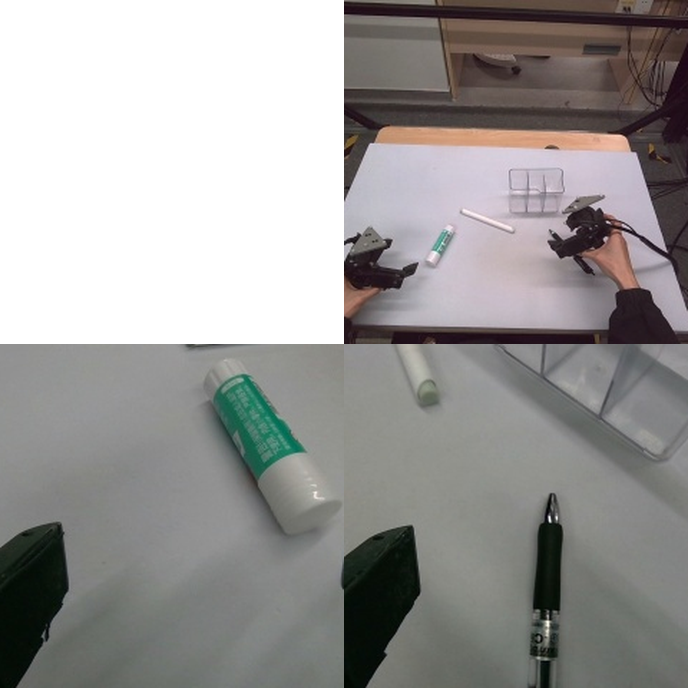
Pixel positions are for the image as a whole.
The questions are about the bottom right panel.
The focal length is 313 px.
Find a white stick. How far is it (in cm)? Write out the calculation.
Position in the image: (416, 369)
Endpoints: (407, 378), (428, 369)
Size in pixels = √((428 − 407)² + (378 − 369)²) = 23 px
Physical size ≈ 1.3 cm
Distance = focal length × physical size / size in pixels = 313 × 1.3 / 23 = 17.7 cm
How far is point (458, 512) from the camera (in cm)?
15.3
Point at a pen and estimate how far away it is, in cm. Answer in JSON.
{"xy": [548, 581], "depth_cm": 13.5}
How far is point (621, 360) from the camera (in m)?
0.186
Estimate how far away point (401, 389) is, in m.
0.176
